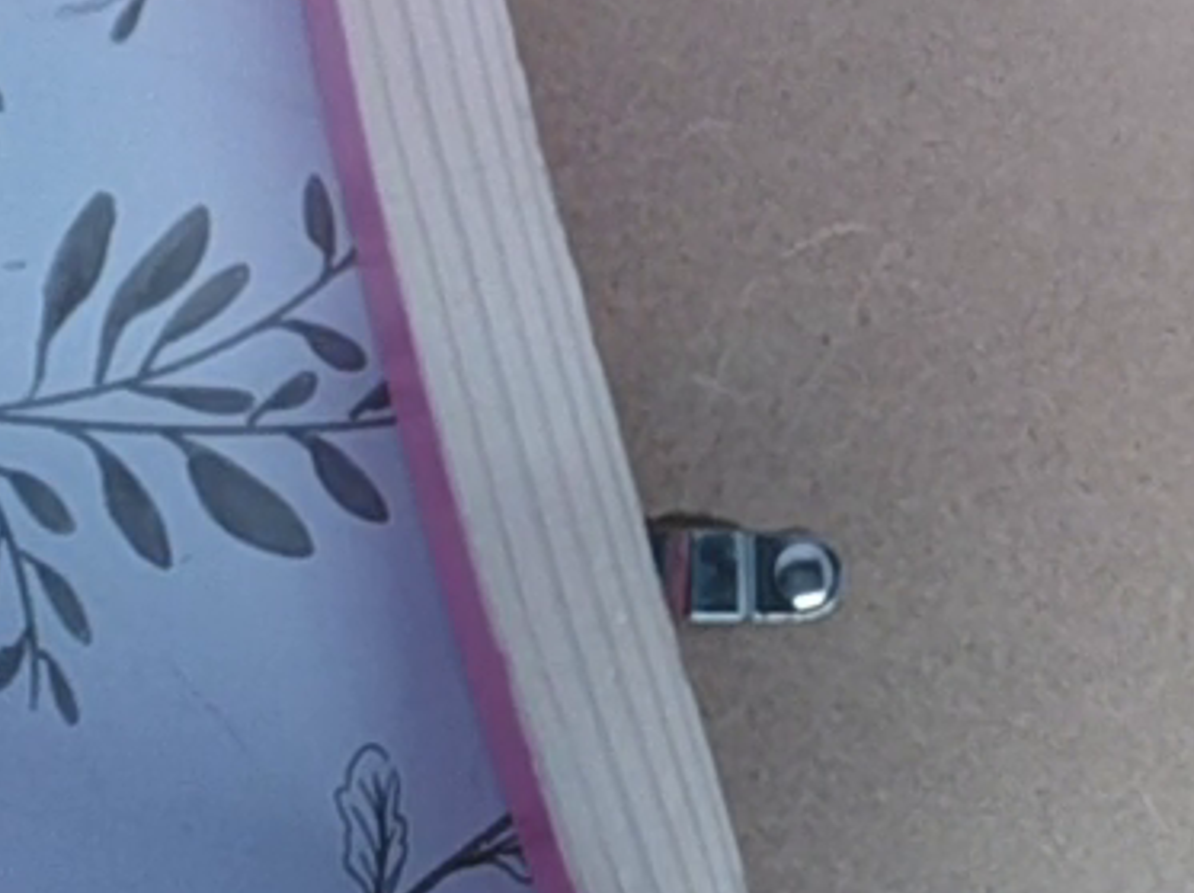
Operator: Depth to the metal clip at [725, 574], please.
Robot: roughly 0.098 m
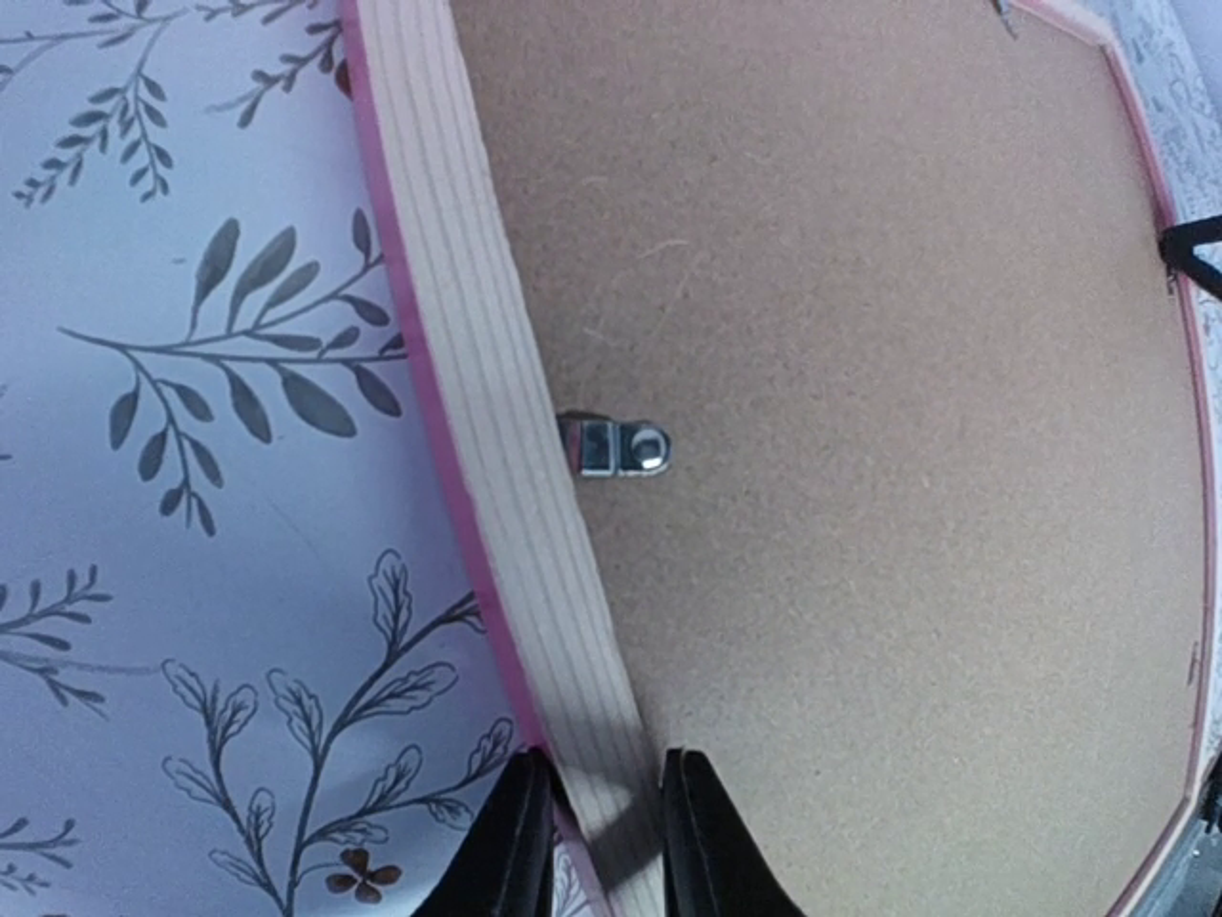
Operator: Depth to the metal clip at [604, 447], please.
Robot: roughly 0.100 m
